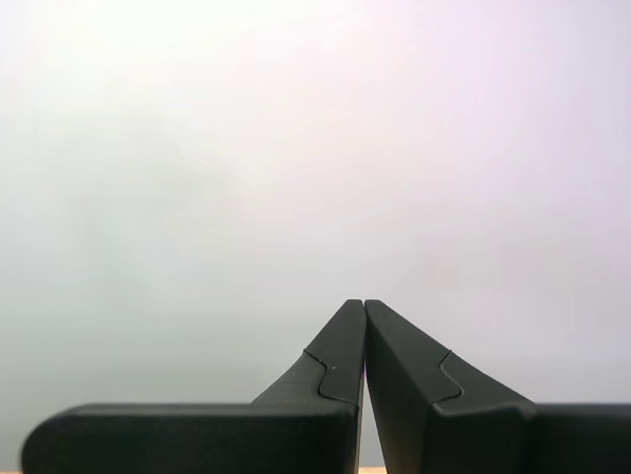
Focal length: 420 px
Depth estimate for the spot at [98, 381], please.
=> 40.4 inches.
Report the depth value at the spot at [574, 127].
=> 32.3 inches.
need distance the spot at [109, 82] to the spot at [102, 160]
=> 6.1 inches.
Compute the depth of the spot at [102, 160] in camera coordinates.
=> 34.4 inches.
The spot at [152, 334] is how far from the camera?
=> 38.9 inches.
Say the depth of the spot at [591, 44].
=> 30.6 inches.
